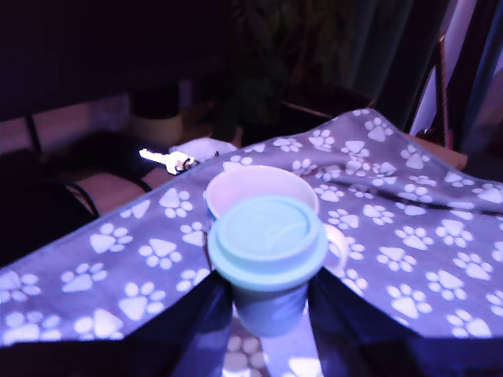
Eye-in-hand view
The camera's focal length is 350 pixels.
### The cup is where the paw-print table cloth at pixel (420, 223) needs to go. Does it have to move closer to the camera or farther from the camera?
closer

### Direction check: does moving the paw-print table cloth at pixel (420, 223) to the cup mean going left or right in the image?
left

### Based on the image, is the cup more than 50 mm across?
No

